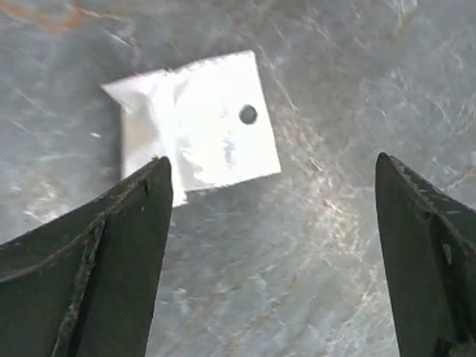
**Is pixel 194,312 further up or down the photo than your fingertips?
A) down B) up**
A) down

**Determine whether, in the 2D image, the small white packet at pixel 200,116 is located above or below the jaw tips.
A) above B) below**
A) above

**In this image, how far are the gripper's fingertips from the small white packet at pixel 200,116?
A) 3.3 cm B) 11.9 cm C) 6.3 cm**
C) 6.3 cm

